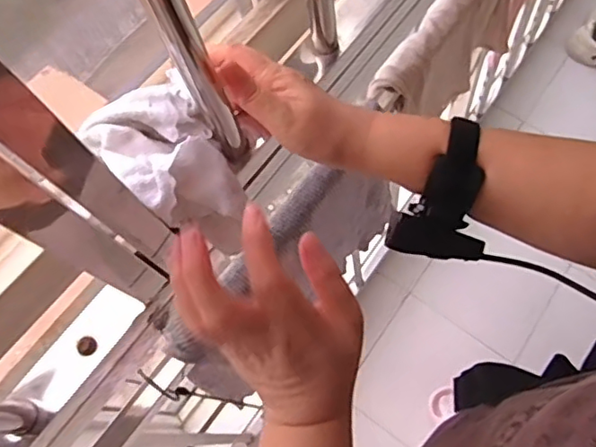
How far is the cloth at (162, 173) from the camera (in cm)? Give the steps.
Edge pixels: (136, 89), (230, 255)
True span ≈ 13.8 cm
Span in pixels = √((230 − 136)² + (255 − 89)²) = 191 px
Focal length ≈ 580 px
Depth = focal length × true span ÷ span in pixels = 580 × 13.8 ÷ 191 = 41.9 cm
